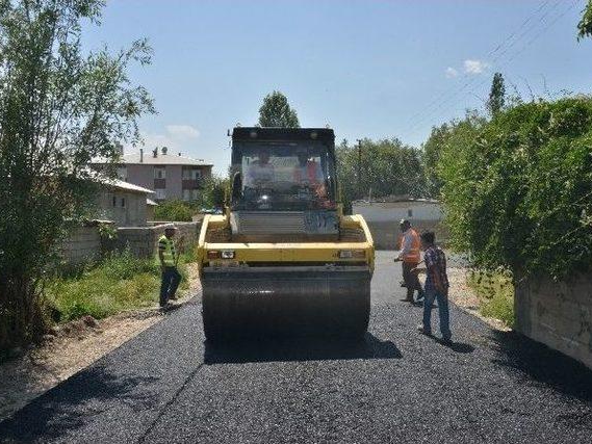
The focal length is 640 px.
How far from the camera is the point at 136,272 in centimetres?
1705

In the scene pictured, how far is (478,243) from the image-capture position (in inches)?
337

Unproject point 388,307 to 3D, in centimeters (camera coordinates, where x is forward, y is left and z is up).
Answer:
(1168, -168, -155)

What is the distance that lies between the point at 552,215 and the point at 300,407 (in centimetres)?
326

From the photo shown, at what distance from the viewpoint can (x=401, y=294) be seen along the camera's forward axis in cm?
1382

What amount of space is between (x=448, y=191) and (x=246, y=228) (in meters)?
3.11

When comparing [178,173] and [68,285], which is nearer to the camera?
[68,285]

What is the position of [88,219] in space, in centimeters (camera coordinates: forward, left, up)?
(890, 284, 3)

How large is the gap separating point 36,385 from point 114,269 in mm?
9629

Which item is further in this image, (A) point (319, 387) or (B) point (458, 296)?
(B) point (458, 296)

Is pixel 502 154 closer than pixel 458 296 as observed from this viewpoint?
Yes

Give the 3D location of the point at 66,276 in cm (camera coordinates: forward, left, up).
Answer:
(1575, 559, -132)

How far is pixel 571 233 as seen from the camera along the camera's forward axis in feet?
20.7

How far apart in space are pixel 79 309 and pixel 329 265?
5374 millimetres

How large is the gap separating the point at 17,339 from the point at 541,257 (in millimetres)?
6508

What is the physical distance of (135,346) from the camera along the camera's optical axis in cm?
853

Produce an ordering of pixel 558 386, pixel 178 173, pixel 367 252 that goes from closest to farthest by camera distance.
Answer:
pixel 558 386 < pixel 367 252 < pixel 178 173

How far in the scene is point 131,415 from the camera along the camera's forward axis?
5616mm

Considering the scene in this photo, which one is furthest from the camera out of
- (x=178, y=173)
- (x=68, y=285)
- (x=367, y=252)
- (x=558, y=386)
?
(x=178, y=173)

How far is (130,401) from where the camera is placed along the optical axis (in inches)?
236

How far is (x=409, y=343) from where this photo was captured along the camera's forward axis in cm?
838

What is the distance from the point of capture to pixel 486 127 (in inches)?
365

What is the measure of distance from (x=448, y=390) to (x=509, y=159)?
3220 mm
